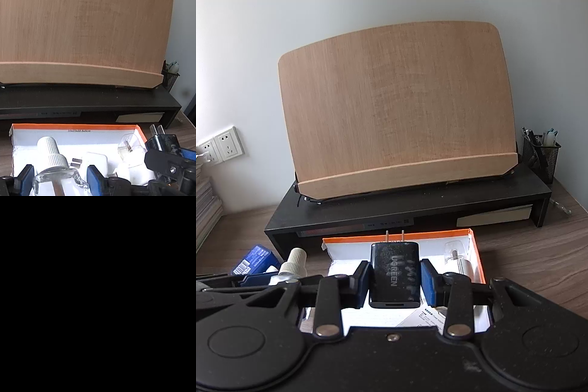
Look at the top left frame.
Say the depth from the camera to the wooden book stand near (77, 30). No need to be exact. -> Approx. 32 cm.
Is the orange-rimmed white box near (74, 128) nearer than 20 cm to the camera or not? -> No.
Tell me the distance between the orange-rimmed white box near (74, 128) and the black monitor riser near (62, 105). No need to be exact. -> Approx. 4 cm.
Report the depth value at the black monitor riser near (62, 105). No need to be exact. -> Approx. 29 cm.
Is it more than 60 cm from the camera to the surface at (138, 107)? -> No.
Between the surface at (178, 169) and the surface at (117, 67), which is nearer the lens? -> The surface at (178, 169).
